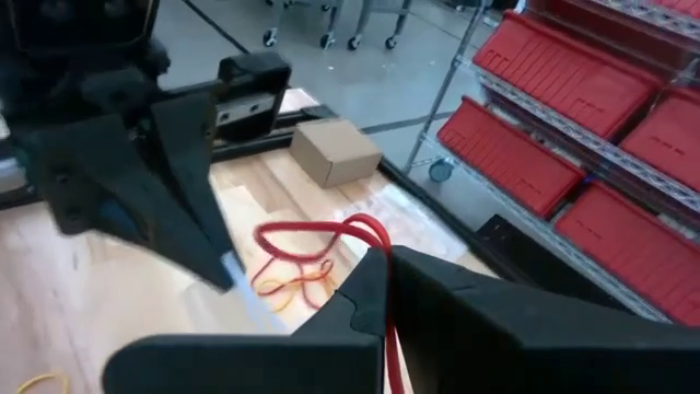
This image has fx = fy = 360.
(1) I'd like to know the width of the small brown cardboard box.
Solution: 12.6 cm
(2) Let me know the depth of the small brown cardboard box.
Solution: 54.0 cm
